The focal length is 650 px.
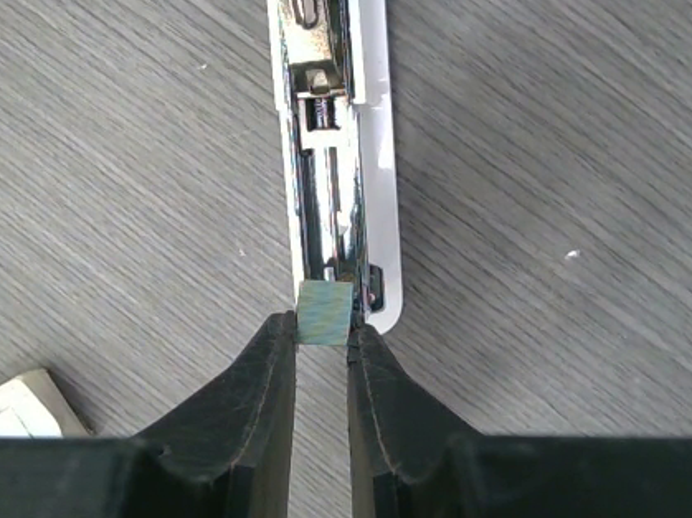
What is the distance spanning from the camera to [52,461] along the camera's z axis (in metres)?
0.033

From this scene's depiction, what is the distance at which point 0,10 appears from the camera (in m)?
0.184

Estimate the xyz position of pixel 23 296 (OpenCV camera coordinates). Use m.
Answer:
(-0.101, 0.012, 0.200)

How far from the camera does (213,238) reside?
188 millimetres

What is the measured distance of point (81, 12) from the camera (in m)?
0.181

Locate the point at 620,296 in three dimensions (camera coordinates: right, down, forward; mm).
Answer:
(73, 10, 174)

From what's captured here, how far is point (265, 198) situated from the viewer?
18.3 cm

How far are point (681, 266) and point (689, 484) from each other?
0.155 metres

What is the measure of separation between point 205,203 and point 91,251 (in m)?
0.040

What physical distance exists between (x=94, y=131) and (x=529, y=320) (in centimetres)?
13.5

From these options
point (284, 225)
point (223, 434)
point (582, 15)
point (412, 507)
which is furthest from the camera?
point (284, 225)

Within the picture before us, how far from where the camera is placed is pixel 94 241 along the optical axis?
0.635 feet

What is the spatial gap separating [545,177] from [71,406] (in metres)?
0.160

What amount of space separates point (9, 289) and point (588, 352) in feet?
0.574

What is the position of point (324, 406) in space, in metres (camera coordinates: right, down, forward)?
(-0.007, 0.044, 0.193)

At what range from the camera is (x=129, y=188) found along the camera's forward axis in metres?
0.189

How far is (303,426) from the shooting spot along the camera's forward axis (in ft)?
0.639

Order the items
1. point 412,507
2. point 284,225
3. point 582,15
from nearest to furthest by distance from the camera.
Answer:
point 412,507
point 582,15
point 284,225

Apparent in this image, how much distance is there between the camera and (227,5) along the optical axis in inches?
6.88

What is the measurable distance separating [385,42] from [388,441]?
0.363 ft

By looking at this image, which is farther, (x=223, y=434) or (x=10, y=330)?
(x=10, y=330)

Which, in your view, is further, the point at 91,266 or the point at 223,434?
the point at 91,266
